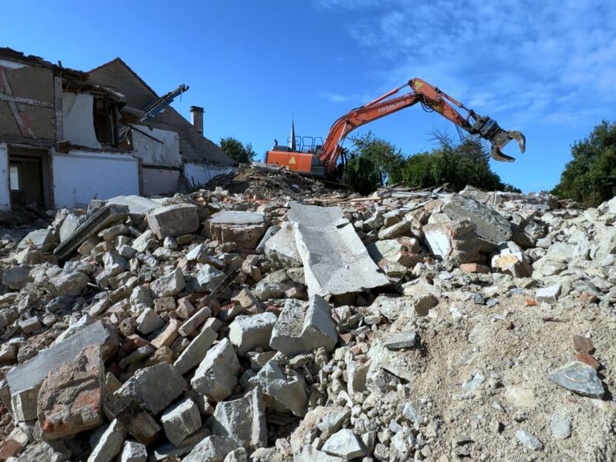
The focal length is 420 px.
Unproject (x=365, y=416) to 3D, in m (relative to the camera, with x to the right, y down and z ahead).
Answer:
(0.35, 1.14, 2.60)

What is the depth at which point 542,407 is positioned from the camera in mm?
2370

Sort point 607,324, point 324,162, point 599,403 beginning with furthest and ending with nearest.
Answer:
point 324,162
point 607,324
point 599,403

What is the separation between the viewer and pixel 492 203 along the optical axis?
7521 mm

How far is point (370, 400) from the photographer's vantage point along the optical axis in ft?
8.93

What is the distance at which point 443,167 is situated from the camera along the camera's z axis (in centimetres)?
1803

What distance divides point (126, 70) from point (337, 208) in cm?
1514

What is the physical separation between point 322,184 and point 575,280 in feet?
36.0

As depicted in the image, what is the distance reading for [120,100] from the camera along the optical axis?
45.1ft

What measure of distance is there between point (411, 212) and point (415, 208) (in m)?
0.39

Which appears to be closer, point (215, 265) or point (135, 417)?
point (135, 417)

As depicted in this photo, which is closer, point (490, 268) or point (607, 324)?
point (607, 324)

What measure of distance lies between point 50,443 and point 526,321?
3457 millimetres

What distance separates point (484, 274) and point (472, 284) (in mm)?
237

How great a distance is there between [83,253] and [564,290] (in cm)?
562

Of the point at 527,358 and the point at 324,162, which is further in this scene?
the point at 324,162

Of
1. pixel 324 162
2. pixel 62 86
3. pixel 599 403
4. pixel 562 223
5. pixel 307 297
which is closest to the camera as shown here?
pixel 599 403

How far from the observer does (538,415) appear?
2.34 m

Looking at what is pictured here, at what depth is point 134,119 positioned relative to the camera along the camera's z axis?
1515 centimetres

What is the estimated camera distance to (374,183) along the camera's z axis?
53.4 ft

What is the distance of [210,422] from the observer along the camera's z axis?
9.71 ft

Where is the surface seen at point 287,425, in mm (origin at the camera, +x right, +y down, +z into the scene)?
(-145, 1366, 2959)

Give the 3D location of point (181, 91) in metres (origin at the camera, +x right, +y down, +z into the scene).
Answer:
(-4.91, -5.43, 16.29)
